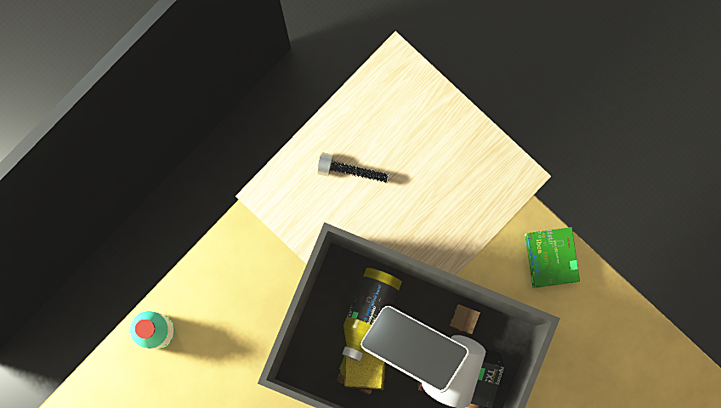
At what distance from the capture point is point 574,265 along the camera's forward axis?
96.26 inches

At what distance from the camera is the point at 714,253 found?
336.4cm

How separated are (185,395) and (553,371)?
0.60 metres

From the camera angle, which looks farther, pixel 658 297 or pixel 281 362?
pixel 658 297

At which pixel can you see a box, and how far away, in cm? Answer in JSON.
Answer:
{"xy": [552, 257], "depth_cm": 244.6}

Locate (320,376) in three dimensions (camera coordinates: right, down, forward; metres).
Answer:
(-0.064, 0.281, 2.452)

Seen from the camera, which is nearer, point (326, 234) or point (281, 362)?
point (326, 234)

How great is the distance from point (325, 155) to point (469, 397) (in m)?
0.47

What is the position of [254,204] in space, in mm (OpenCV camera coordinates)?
(-174, 1, 2486)

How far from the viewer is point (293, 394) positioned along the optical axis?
2.23m

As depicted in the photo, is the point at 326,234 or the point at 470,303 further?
the point at 470,303

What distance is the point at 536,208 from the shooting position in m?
2.48

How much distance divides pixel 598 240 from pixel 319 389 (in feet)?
3.67

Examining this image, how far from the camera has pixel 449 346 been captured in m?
2.24

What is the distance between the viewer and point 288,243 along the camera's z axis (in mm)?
2479

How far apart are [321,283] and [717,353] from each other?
48.63 inches

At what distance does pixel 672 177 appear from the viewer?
3383 millimetres

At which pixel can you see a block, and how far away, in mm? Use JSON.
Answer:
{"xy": [464, 319], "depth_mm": 2425}

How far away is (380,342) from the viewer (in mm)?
2284
